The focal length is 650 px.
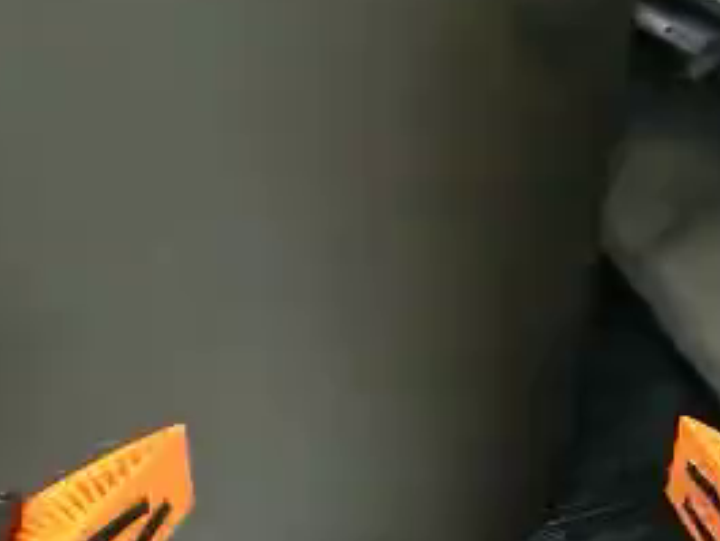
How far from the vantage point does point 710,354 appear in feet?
4.162

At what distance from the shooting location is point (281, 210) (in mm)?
441

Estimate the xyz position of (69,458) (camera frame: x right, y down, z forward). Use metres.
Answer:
(-0.182, 0.119, 0.420)

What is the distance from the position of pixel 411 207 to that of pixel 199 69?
20.6 centimetres

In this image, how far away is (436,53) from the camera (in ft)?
1.479

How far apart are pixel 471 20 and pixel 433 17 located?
0.117 feet

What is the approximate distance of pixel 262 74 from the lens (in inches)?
15.20

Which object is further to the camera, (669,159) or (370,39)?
(669,159)

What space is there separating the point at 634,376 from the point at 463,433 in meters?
0.745

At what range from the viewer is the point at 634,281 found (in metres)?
1.513

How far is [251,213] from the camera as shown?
0.427 meters

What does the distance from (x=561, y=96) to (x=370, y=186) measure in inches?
8.01

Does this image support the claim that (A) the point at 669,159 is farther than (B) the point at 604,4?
Yes

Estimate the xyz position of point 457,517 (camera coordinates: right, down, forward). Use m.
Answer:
(0.130, 0.328, 0.837)

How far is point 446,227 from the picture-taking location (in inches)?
21.62

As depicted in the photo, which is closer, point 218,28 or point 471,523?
point 218,28

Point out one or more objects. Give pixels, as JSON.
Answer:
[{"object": "ajar door", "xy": [66, 44]}]

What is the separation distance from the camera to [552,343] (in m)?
0.773
